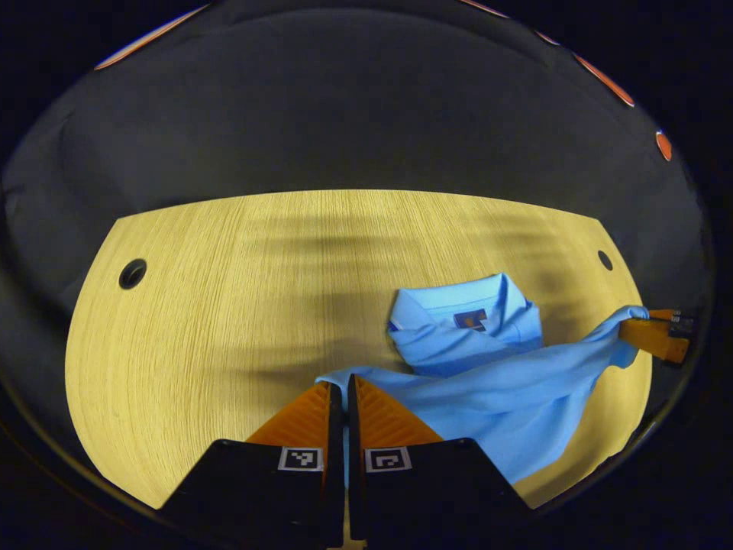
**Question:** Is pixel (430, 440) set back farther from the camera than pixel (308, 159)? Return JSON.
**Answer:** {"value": false}

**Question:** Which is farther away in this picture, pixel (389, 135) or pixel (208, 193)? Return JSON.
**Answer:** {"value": "pixel (208, 193)"}

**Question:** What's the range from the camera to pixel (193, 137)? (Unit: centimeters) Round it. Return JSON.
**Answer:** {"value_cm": 20}

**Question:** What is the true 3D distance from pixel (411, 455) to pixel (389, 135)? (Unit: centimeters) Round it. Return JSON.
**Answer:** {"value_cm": 33}

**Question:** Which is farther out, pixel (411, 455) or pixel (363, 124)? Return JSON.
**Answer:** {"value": "pixel (363, 124)"}

